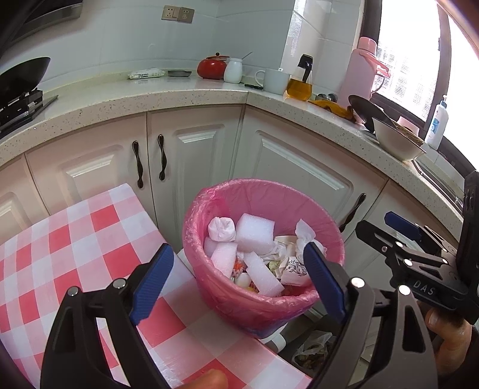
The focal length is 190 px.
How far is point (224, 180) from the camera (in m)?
0.66
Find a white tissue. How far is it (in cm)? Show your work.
Location: (220, 227)
Edges: (221, 217), (221, 241)
Apparent size = 241 - 217 = 24 px
Physical size ≈ 4.2 cm
Distance = focal length · physical size / apparent size = 190 · 4.2 / 24 = 33.2 cm
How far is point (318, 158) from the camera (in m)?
0.42
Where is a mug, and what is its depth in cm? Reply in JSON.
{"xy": [275, 81], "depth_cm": 53.4}
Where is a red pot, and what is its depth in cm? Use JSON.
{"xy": [212, 68], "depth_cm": 65.0}
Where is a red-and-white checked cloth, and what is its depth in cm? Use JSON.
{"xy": [92, 243], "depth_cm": 23.9}
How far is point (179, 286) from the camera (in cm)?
23.2
